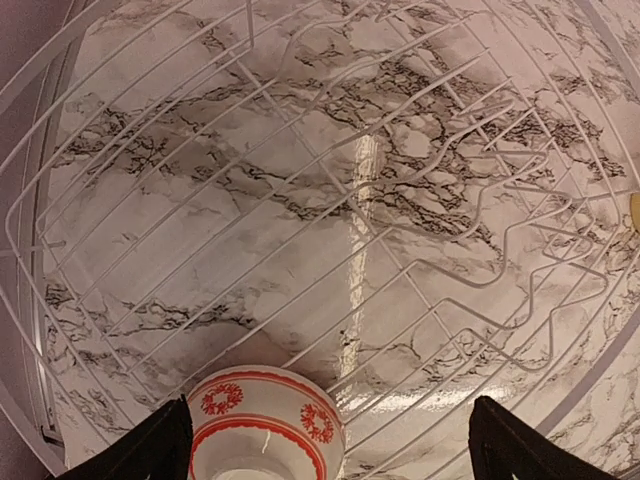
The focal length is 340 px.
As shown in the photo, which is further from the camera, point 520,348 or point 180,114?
point 520,348

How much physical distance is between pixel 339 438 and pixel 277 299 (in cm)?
10.2

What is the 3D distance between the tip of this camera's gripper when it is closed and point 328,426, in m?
0.101

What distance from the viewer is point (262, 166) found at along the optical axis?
22.7cm

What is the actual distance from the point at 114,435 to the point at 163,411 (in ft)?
0.726

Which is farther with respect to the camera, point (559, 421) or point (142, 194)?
point (559, 421)

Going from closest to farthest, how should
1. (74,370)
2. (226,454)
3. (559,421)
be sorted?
1. (226,454)
2. (74,370)
3. (559,421)

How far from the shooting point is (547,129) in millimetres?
247

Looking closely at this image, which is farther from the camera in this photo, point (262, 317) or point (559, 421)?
point (559, 421)

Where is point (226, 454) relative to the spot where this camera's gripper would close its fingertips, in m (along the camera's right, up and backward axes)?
(-0.054, -0.056, -0.057)

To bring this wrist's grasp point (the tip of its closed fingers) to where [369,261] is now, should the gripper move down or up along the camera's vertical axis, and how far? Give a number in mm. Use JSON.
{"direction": "up", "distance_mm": 43}

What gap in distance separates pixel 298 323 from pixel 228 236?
7.7 cm

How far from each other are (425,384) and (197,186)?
22.4 cm

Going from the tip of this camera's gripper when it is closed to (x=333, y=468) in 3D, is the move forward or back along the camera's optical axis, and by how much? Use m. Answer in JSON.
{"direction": "forward", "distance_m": 0.080}

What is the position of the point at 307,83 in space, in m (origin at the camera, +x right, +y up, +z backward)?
(-0.014, 0.120, -0.228)

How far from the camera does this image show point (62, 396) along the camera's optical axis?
0.212 meters

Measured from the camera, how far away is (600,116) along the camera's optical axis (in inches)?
10.00

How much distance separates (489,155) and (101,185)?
0.996ft

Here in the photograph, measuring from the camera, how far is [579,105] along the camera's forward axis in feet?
0.823

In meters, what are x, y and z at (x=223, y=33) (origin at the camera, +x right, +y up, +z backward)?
(-0.081, 0.168, -0.222)

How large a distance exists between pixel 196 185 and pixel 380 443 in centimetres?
24.1

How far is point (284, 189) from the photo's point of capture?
228mm

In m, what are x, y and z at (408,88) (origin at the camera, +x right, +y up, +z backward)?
(0.063, 0.121, -0.235)

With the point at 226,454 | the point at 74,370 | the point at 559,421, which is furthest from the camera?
the point at 559,421

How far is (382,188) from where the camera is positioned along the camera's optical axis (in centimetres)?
23.4

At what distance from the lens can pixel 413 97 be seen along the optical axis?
0.772 ft

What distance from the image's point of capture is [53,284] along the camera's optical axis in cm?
21.2
